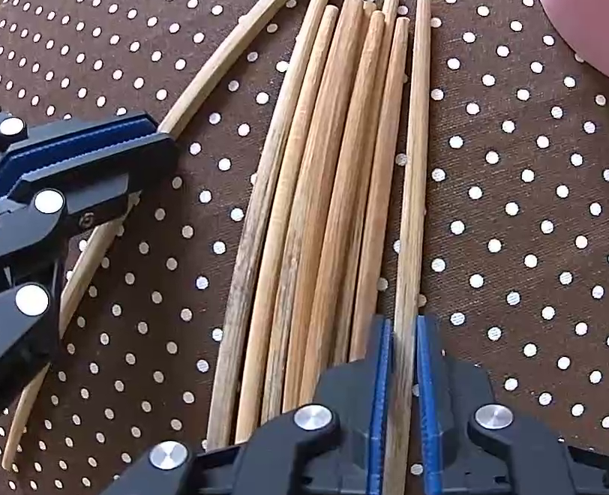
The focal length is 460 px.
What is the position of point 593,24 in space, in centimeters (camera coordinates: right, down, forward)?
(8.7, -7.0, 11.1)

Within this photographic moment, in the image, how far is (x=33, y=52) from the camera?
17.4 cm

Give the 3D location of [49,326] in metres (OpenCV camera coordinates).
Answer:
(-0.061, 0.019, 0.096)

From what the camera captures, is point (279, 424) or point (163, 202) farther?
point (163, 202)

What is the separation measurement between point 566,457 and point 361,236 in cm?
8.7

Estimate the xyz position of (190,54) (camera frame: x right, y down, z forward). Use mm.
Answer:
(-44, -69, 156)

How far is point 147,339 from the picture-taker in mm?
150

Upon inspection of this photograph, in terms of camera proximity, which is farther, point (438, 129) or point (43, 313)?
point (438, 129)

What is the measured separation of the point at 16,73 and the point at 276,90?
0.134 metres

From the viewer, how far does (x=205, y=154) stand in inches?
5.94

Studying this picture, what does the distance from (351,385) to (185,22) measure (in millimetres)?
141

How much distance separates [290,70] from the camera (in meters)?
0.142

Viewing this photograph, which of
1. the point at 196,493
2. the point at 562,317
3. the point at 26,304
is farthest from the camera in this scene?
the point at 562,317

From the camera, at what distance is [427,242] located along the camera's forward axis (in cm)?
13.5

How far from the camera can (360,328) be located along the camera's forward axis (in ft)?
0.433

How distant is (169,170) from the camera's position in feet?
0.488

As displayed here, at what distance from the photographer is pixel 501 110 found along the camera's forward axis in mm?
132

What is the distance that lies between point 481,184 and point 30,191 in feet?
0.428

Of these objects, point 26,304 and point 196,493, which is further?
point 26,304

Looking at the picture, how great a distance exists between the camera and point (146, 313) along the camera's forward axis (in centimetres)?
15.1

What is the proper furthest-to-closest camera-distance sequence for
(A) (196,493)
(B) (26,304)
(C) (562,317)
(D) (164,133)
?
1. (D) (164,133)
2. (C) (562,317)
3. (B) (26,304)
4. (A) (196,493)

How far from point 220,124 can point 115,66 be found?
2.24 inches

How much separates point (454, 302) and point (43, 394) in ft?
0.523
